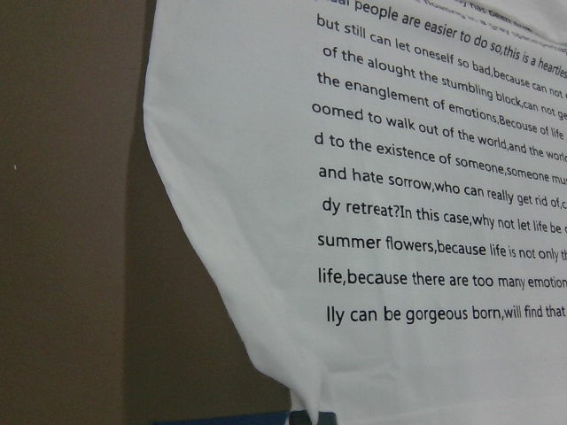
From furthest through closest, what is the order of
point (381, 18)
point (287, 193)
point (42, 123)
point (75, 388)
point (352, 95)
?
point (381, 18)
point (352, 95)
point (287, 193)
point (42, 123)
point (75, 388)

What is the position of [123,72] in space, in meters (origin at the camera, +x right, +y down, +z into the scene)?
(-0.089, -0.080, 0.229)

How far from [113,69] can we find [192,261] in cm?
11.5

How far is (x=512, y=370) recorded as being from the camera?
0.943 feet

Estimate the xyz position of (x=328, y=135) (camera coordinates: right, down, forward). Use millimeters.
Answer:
(29, -52, 272)

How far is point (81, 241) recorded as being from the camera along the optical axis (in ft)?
0.663

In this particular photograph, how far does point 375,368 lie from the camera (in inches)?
9.65

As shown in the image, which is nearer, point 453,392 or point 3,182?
point 3,182

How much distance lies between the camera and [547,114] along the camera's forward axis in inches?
14.73

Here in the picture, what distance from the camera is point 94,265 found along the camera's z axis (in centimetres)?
20.2

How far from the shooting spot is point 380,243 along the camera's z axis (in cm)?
26.8

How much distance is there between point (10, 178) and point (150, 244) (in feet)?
0.236

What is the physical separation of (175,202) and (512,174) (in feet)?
0.887

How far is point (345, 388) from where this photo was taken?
235 millimetres

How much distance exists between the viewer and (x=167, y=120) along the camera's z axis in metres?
0.232

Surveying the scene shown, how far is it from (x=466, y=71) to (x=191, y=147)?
0.804 feet

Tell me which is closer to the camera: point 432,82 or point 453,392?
point 453,392

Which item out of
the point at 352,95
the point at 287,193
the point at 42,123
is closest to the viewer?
the point at 42,123

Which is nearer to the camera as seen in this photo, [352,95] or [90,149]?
[90,149]

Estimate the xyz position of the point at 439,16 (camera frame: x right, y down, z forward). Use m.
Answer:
(0.129, -0.164, 0.339)

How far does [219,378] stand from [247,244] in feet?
0.235

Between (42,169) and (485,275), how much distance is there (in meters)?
0.289

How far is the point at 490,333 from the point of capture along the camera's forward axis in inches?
11.32
